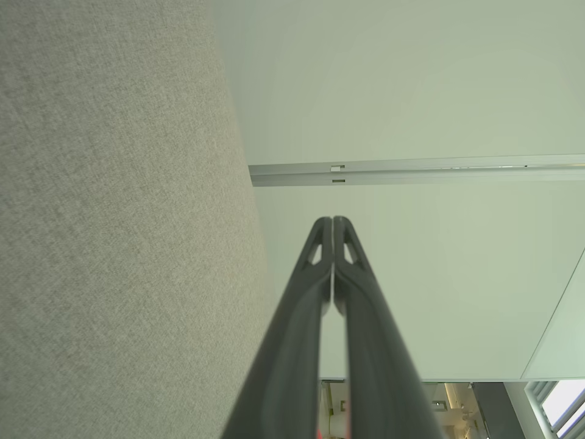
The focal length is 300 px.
**Depth reading at the point at column 231, row 242, in metres?**
0.367 m

**Depth reading at the point at column 187, row 360, in metres?**
0.270 m

**Depth reading at the point at column 464, row 340, in metres?**
1.023 m

**Depth reading at the point at column 554, row 300, in metres?**
0.859 m

